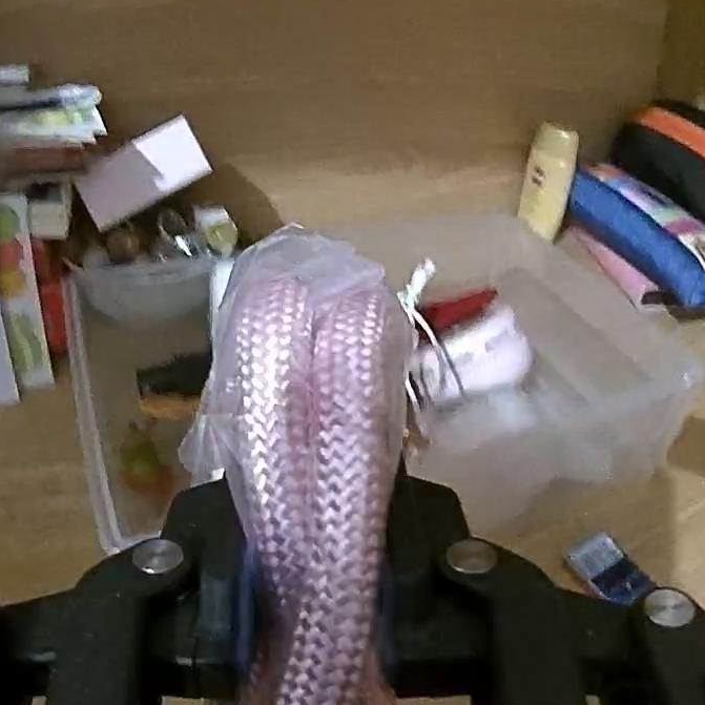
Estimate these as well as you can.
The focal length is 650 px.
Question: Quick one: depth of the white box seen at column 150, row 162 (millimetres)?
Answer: 337mm.

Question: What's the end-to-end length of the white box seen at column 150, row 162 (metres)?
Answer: 0.071m.

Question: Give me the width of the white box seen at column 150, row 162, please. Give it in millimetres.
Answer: 36mm.

